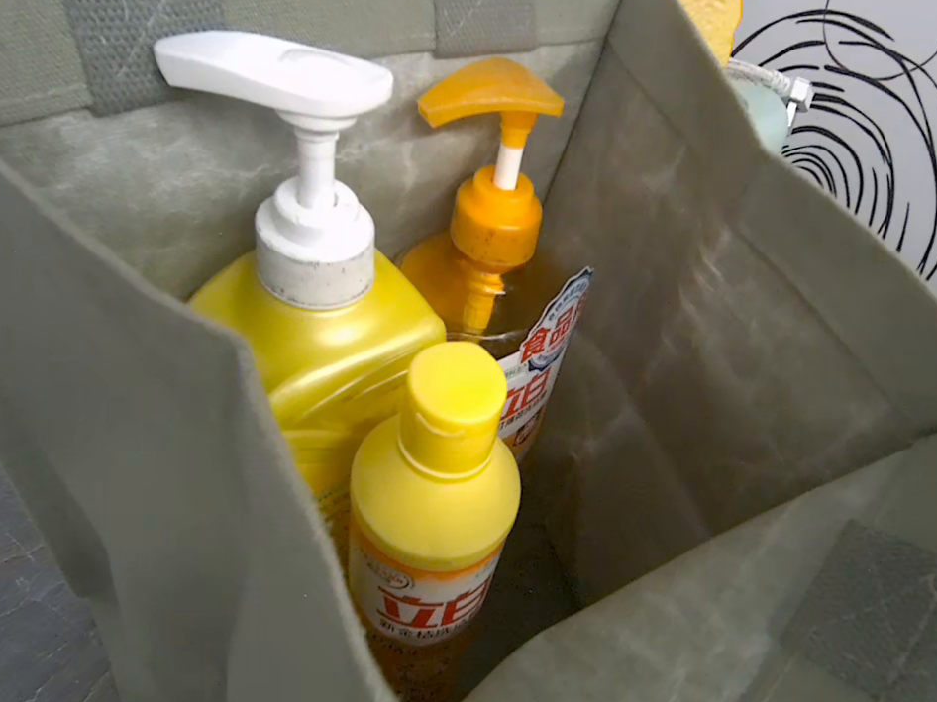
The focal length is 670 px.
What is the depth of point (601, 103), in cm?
26.6
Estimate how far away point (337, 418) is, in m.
0.218
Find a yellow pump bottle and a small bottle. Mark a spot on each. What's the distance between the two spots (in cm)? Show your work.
Yellow pump bottle: pixel (335, 322), depth ≈ 20.8 cm
Small bottle: pixel (434, 474), depth ≈ 19.1 cm
Difference in the image plane ≈ 5.4 cm
Depth difference = 20.8 − 19.1 = 1.7 cm
Distance = √(difference in the image plane² + depth difference²) = √(5.4² + 1.7²) = 5.7 cm
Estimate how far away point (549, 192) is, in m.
0.299
